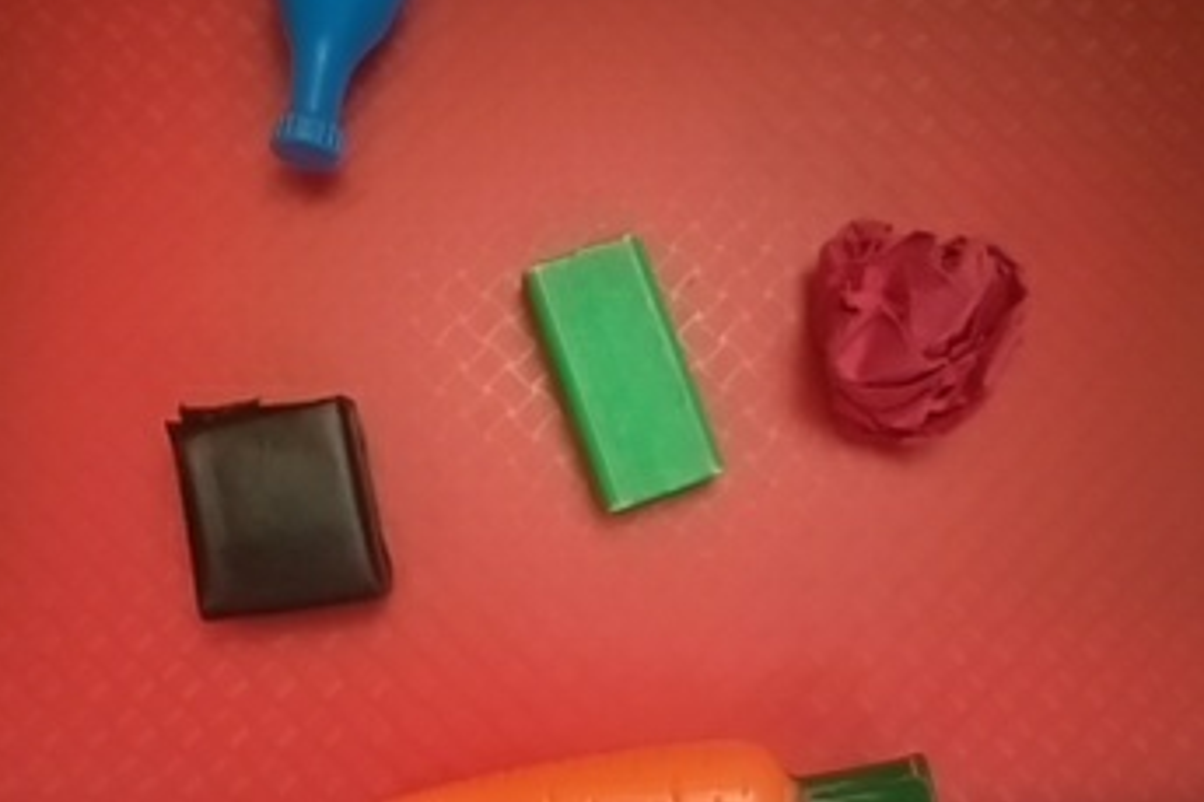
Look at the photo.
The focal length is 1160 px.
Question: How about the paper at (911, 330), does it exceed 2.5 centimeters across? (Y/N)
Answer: Y

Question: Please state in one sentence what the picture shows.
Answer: The picture shows a small assortment of differently coloured objects lying apart from one another on a red, textured surface.

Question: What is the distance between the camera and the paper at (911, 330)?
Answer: 27.3 centimeters

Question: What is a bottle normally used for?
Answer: A bottle is normally used for holding and pouring liquids.

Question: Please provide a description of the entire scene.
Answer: Several objects are spread out on a red surface with a faint woven pattern. A green rectangular block lies near the centre, with a dark, squarish object to its left and a crumpled, dark pink ball to its right. Part of a blue bottle-shaped object is visible at the top edge, and part of an orange carrot-shaped object with a green end is visible at the bottom.

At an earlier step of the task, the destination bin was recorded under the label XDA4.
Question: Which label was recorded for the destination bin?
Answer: The label was XDA4.

